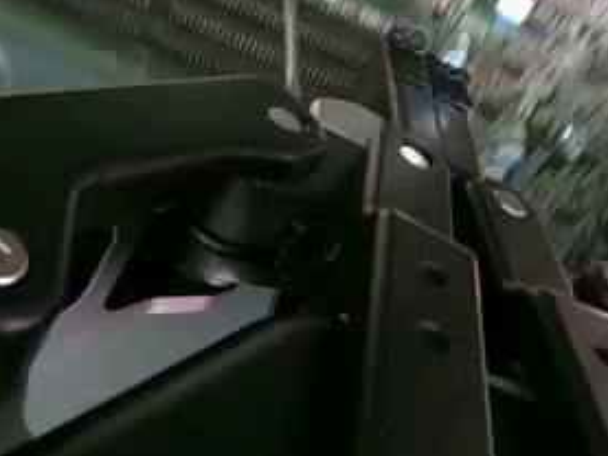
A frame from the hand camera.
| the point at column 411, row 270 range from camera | 0.09m |
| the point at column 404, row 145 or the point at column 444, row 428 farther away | the point at column 404, row 145 |
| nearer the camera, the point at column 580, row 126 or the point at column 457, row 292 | the point at column 457, row 292 |
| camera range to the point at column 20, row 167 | 0.08m |
